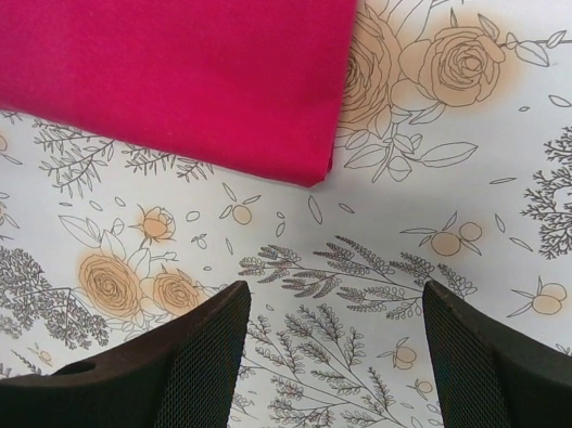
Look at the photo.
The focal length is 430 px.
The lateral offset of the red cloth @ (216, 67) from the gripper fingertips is 0.044 m left.
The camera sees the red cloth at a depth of 0.155 m.
